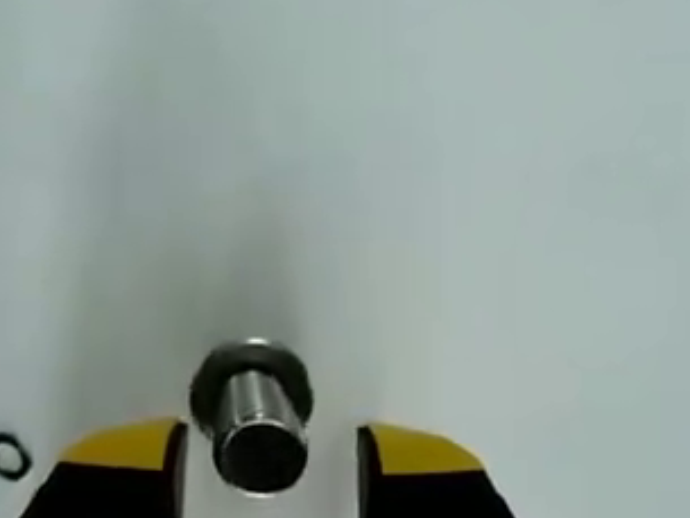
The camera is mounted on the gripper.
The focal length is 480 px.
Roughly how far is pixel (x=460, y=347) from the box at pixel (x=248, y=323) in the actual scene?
Not found.
Quick one: depth of pixel (x=73, y=107)?
About 144 mm.
Looking at this photo, what's the depth of pixel (x=132, y=154)?
About 148 mm.
